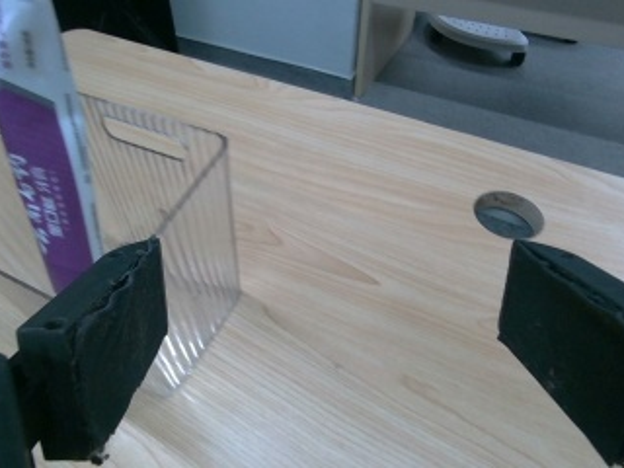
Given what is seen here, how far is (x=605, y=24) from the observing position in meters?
1.05

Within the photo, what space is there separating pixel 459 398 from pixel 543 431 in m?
0.04

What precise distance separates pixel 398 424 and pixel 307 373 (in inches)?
2.15

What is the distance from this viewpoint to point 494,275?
0.934 feet

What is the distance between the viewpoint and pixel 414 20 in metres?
1.85

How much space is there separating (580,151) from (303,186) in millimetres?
1283

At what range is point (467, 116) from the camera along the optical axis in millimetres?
1414

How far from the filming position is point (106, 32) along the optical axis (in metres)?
1.32

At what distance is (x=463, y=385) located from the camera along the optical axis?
0.24 meters

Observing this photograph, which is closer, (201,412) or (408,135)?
(201,412)

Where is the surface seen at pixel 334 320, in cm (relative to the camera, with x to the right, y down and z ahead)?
(1.4, 5.3, 26.1)

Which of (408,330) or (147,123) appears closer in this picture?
(147,123)

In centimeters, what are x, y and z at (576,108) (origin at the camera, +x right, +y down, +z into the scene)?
(88.8, -42.4, 144.8)

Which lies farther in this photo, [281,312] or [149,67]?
[149,67]

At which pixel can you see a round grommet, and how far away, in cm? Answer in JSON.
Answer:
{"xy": [507, 211], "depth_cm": 32.7}

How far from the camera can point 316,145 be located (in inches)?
14.57

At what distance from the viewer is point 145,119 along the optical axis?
0.20 metres

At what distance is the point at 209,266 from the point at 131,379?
133 millimetres
